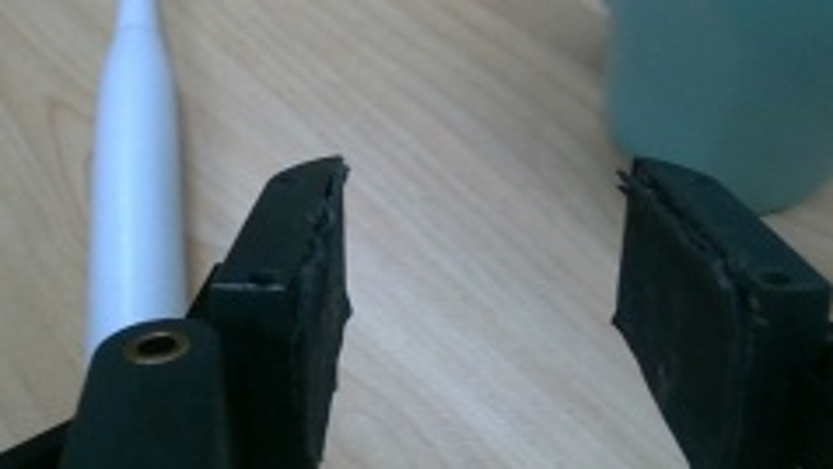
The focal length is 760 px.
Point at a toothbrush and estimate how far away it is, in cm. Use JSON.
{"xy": [138, 253], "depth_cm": 19.8}
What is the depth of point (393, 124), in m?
0.242
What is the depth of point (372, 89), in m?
0.250
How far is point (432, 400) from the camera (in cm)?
19.4
